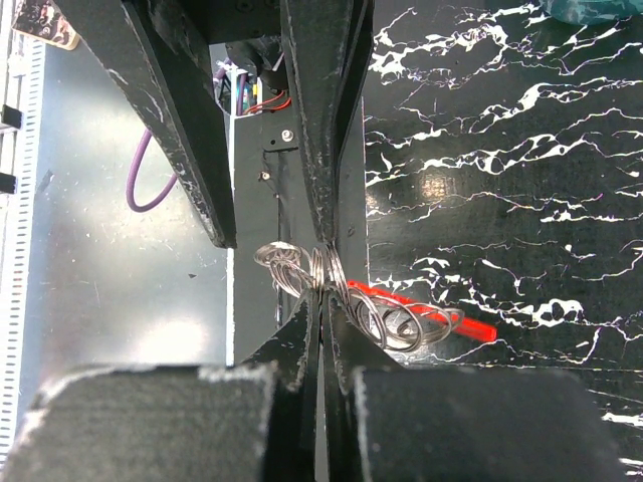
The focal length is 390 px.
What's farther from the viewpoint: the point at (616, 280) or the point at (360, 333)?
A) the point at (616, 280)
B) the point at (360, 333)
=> A
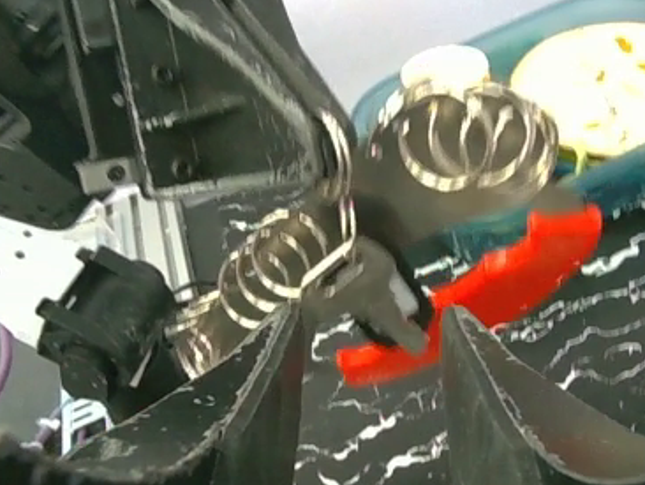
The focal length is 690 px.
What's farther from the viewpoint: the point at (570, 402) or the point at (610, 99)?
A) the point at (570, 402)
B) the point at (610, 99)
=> B
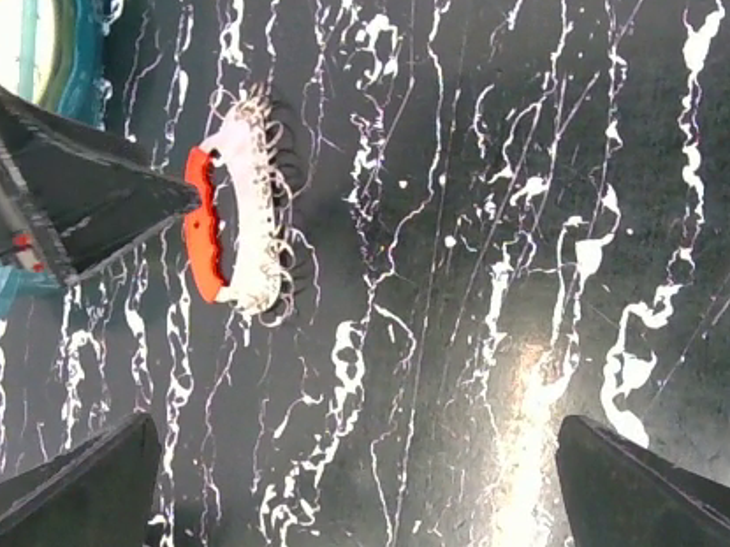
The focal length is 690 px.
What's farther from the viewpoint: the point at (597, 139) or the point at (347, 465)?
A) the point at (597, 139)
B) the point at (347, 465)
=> B
